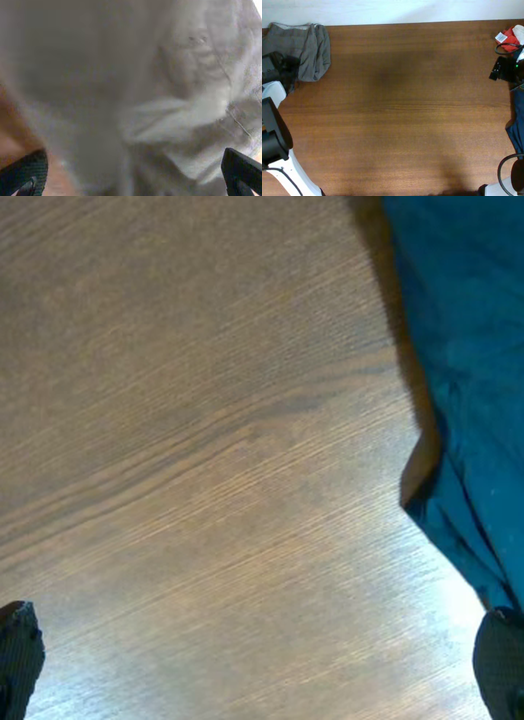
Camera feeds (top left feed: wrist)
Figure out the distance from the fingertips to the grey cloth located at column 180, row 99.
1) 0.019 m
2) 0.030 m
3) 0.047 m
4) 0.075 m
4
